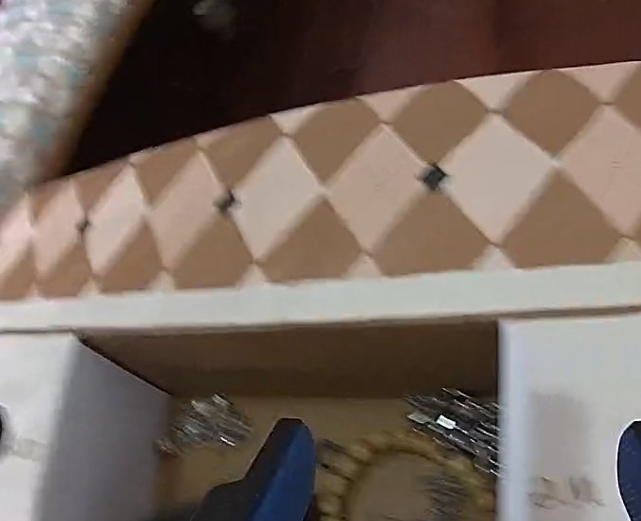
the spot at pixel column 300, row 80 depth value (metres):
1.09
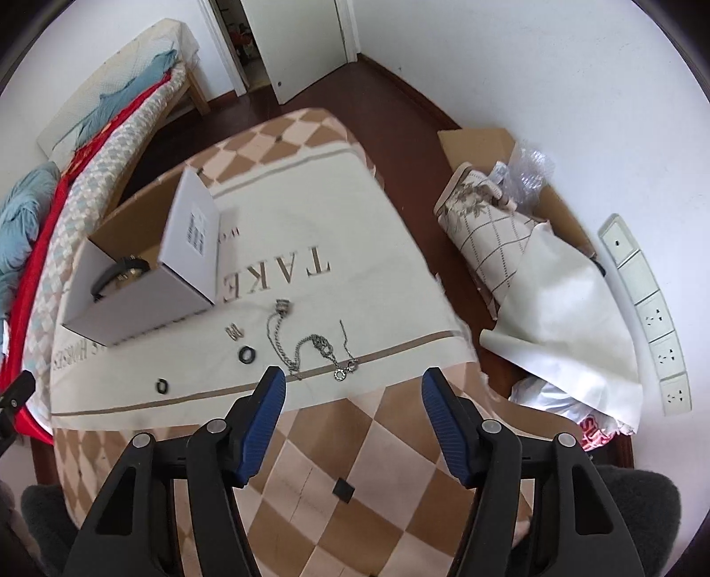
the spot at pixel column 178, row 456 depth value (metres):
0.06
